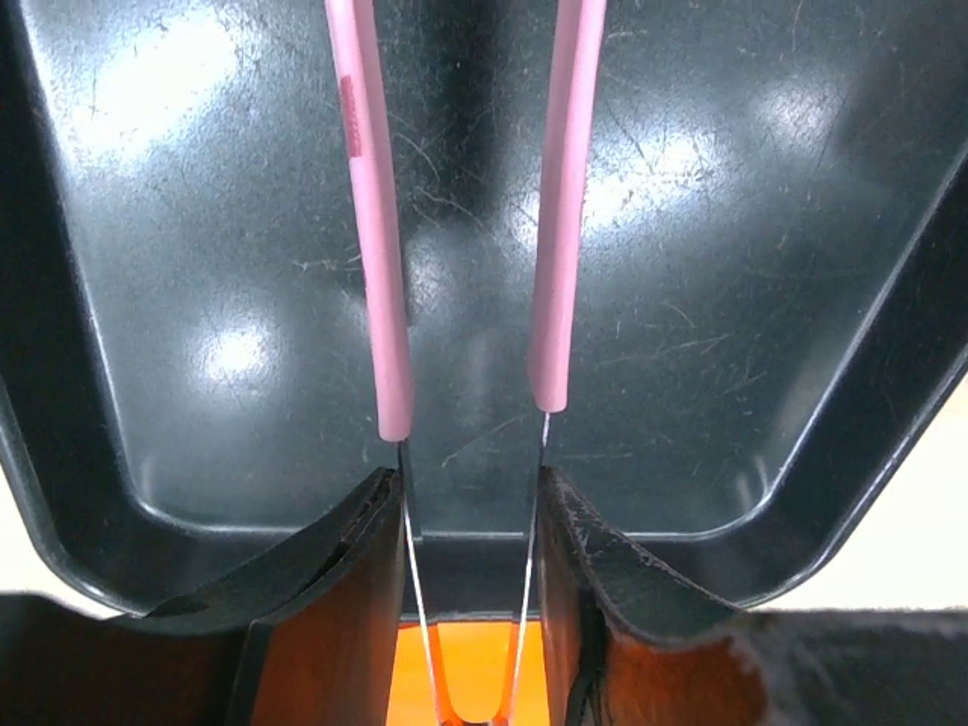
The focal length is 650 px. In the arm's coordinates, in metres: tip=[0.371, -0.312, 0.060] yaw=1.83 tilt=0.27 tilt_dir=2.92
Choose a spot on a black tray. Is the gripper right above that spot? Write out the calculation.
Black tray: at (858, 150)
Where the gripper would land: (459, 374)
Gap right in the picture ≈ 0.099 m
Gap up in the picture ≈ 0.061 m
Picture right, in the arm's axes = (cos(yaw), sin(yaw)) = (cos(1.83), sin(1.83)) = (-0.256, 0.967)
Picture up, in the arm's axes = (-sin(yaw), cos(yaw)) = (-0.967, -0.256)
Move = gap right × picture right + gap up × picture up = 0.099 × (-0.256, 0.967) + 0.061 × (-0.967, -0.256) = (-0.084, 0.080) m
Goal = tip + move = (0.371, -0.312) + (-0.084, 0.080) = (0.287, -0.232) m
Distance to move = √((-0.084)² + 0.080²) = 0.116 m
Lined up (within 0.02 m)? 0.116 ≥ 0.02, so no
